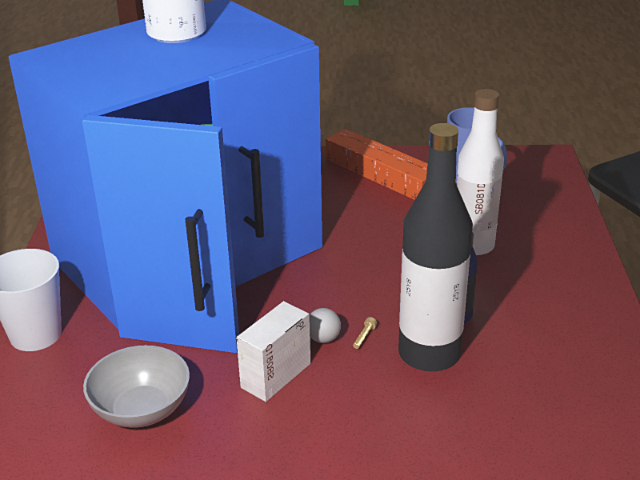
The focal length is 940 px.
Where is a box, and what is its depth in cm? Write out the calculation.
Position in the image: (274, 350)
Edges: (240, 378), (309, 320)
Size in the image = √((309 - 240)² + (378 - 320)²) = 90 px
True size ≈ 10.4 cm
Depth = focal length · true size / size in the image = 940 · 10.4 / 90 = 108.6 cm
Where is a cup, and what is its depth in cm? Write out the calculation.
Position in the image: (34, 306)
Edges: (30, 249), (30, 350)
Size in the image = 350 - 249 = 101 px
True size ≈ 12.5 cm
Depth = focal length · true size / size in the image = 940 · 12.5 / 101 = 116.3 cm
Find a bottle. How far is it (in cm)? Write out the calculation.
Position in the image: (435, 262)
Edges: (402, 245), (469, 248)
Size in the image = √((469 - 402)² + (248 - 245)²) = 67 px
True size ≈ 7.4 cm
Depth = focal length · true size / size in the image = 940 · 7.4 / 67 = 103.8 cm
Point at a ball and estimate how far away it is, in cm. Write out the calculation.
Position in the image: (324, 325)
Edges: (325, 308), (325, 342)
Size in the image = 342 - 308 = 34 px
True size ≈ 4.2 cm
Depth = focal length · true size / size in the image = 940 · 4.2 / 34 = 116.1 cm
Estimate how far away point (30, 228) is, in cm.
278.3
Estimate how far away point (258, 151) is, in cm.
112.8
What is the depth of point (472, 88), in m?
3.524
